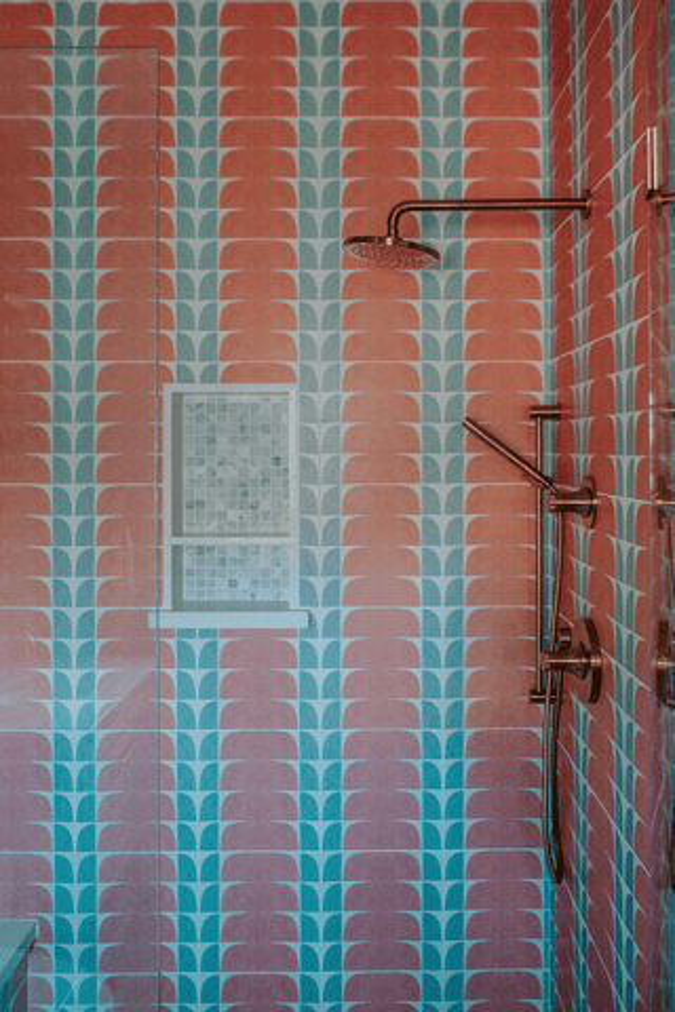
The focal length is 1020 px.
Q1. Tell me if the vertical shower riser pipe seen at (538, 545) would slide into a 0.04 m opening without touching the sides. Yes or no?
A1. Yes.

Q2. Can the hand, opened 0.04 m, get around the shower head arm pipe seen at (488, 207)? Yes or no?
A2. Yes.

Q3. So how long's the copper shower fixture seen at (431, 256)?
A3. Approximately 0.53 m.

